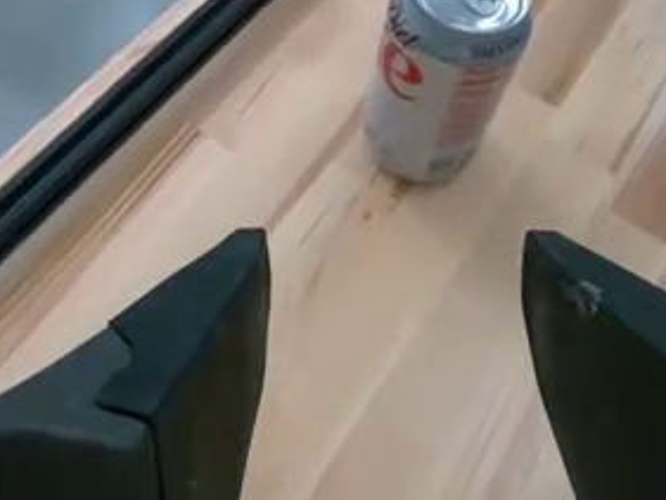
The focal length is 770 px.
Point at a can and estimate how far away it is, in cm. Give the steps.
Pixel: (458, 24)
Edges: (380, 41), (506, 83)
Size in the image = √((506 − 380)² + (83 − 41)²) = 133 px
Real size ≈ 6.1 cm
Depth = focal length × real size ÷ size in the image = 770 × 6.1 ÷ 133 = 35.3 cm
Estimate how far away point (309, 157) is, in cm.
42.5
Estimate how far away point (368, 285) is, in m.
0.388
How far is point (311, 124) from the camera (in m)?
0.437
